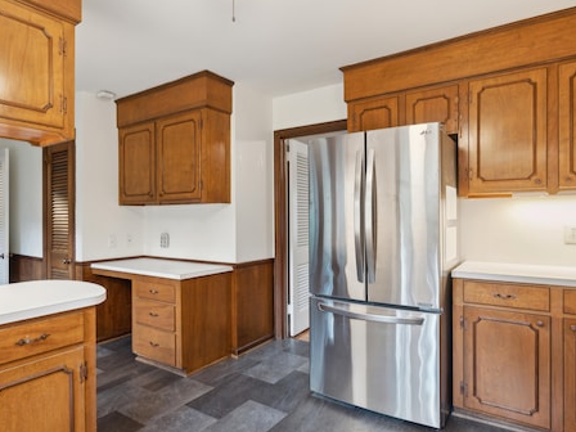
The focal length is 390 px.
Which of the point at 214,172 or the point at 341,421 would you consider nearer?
the point at 341,421

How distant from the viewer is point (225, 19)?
7.64 ft

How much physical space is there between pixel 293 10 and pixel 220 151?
1444mm

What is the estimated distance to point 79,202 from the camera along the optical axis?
3534 millimetres

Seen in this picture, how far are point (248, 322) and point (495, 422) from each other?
2.02 m

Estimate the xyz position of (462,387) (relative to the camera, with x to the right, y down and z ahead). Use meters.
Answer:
(1.07, 1.07, 2.51)

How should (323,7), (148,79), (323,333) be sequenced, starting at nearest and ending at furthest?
(323,7) → (323,333) → (148,79)

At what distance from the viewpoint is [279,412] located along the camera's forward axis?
2.54 meters

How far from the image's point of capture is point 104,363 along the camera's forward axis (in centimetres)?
322

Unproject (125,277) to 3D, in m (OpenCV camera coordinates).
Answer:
(-1.46, 0.55, 3.32)

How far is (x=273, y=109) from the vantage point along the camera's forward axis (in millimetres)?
3959

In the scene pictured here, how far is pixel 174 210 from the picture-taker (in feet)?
12.8

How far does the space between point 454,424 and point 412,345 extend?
22.5 inches

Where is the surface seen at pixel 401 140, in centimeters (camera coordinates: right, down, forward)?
(68, -46, 242)

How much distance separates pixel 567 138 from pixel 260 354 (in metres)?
2.80

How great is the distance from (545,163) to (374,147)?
1019 mm

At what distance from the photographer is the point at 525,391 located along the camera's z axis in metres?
2.34

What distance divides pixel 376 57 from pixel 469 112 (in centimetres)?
79

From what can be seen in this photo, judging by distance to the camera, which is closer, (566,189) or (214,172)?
(566,189)

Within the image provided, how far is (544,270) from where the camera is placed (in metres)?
2.58

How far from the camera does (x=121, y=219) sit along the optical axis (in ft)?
12.8

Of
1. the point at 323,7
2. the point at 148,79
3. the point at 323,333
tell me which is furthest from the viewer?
the point at 148,79
